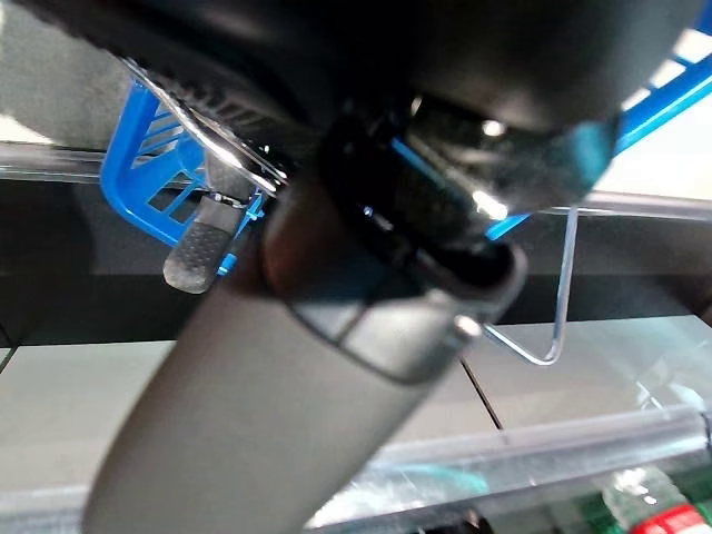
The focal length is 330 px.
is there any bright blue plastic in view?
yes, there's some bright blue slatted plastic behind the gripper.
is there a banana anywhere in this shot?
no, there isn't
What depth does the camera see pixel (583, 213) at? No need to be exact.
64 cm
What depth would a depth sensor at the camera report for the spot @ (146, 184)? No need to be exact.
27 cm
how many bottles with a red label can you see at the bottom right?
just one
